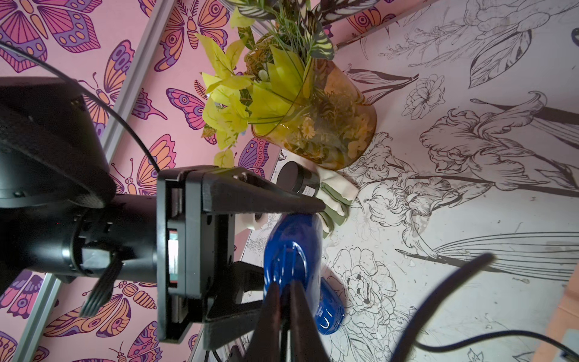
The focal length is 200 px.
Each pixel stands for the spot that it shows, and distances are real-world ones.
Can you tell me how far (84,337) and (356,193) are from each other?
75.6 centimetres

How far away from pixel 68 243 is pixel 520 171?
37.1 cm

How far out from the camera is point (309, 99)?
11.25 inches

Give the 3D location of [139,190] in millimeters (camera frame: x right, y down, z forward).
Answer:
(-379, 33, 532)

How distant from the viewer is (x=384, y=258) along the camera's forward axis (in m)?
0.273

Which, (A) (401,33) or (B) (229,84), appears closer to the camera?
(B) (229,84)

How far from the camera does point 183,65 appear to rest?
0.537 metres

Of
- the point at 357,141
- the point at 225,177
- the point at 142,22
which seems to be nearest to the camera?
the point at 225,177

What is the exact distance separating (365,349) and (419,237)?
0.489 feet

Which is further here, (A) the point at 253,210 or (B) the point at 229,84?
(B) the point at 229,84

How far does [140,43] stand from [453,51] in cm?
60.6

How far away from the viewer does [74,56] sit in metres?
0.440

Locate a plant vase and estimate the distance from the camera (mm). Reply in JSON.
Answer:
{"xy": [313, 125], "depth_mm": 304}

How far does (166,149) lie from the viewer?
1.796ft

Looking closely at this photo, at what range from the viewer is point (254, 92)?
0.867ft

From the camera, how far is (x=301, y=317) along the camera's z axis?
0.072 metres

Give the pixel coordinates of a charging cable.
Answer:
[439, 298]

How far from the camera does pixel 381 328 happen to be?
25.0 centimetres

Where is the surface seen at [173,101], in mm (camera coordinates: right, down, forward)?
(-293, -186, 538)
